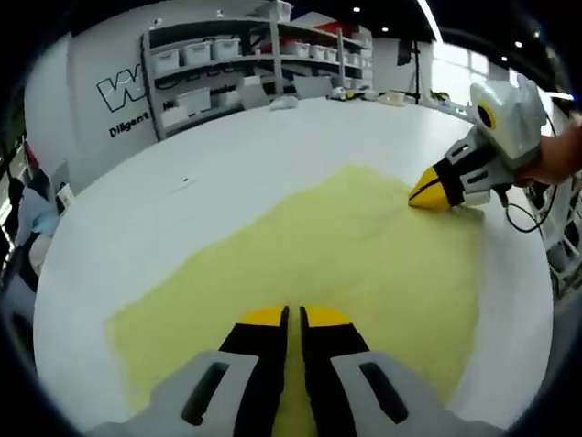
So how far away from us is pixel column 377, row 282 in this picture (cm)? about 13.2 centimetres
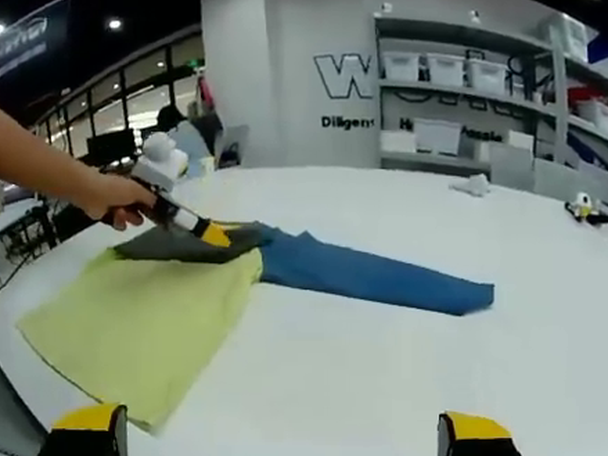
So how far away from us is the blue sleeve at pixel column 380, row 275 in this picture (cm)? about 38.0 centimetres
